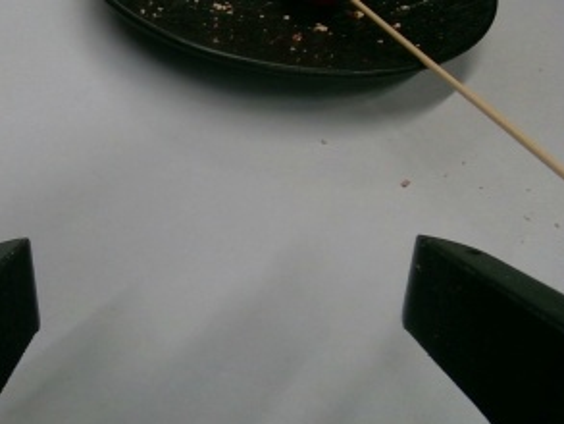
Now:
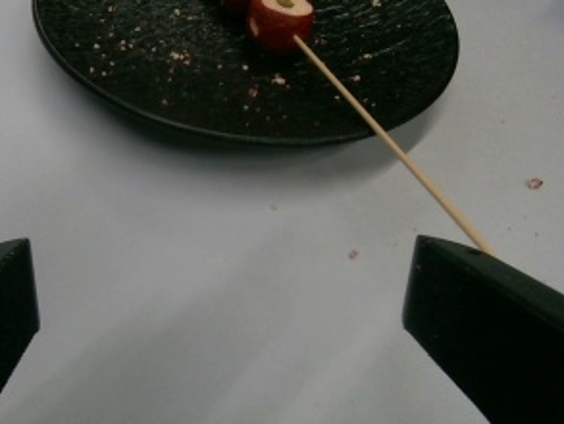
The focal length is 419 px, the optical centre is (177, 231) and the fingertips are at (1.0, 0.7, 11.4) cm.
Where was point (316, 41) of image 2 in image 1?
out of view
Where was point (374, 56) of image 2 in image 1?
[411, 8]
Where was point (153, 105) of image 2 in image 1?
[203, 41]
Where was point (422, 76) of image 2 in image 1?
[463, 20]
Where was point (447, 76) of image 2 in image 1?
[489, 19]
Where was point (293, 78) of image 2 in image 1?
[334, 26]
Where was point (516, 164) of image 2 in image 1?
[558, 106]
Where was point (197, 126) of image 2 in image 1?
[248, 57]
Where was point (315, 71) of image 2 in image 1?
[355, 21]
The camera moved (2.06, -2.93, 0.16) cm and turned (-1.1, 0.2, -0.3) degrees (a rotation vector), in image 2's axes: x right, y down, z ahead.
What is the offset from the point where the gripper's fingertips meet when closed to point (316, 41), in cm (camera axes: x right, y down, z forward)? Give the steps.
In image 1: out of view, so can't triangulate
Depth: about 21.2 cm
Right of the camera = (x - centre x) * depth / focal length = (316 - 177) * 21.2 / 419 = 7.0 cm
Down from the camera = (y - centre y) * depth / focal length = (41 - 231) * 21.2 / 419 = -9.6 cm
Offset = (right, down, depth) - fingertips = (7.0, -9.6, 21.2) - (1.0, 0.7, 11.4) = (6.0, -10.3, 9.8) cm
Between the fingers? no
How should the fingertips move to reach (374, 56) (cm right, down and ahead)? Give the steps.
In image 1: (411, 8)
Lens distortion: small
Corrected for the turn = (411, 8) rotated by (1.1, -0.2, 0.3) degrees = (413, -1)
Disparity in y = -1 - 56 = -57 px
Pixels from centre = -1 - 231 = -232 px
Depth = (focal length * move down - pixels from centre * move ahead) / disparity = (419 * (-2.93) - (-232) * 0.16) / (-57) = (-1227.67 - (-37.12)) / (-57) = -1190.55 / (-57) = 20.9 cm
Right of the camera = (x - centre x) * depth / focal length = (374 - 177) * 20.9 / 419 = 9.8 cm
Down from the camera = (y - centre y) * depth / focal length = (56 - 231) * 20.9 / 419 = -8.7 cm
Offset = (right, down, depth) - fingertips = (9.8, -8.7, 20.9) - (1.0, 0.7, 11.4) = (8.8, -9.4, 9.5) cm
Between the fingers? no
